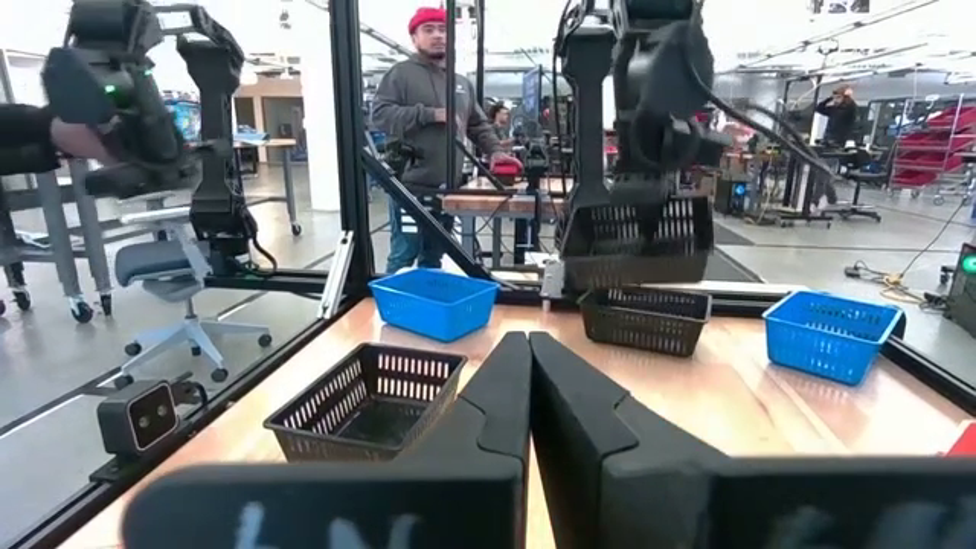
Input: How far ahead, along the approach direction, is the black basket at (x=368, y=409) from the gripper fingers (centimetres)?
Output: around 31.6cm
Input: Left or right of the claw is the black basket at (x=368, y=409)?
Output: left
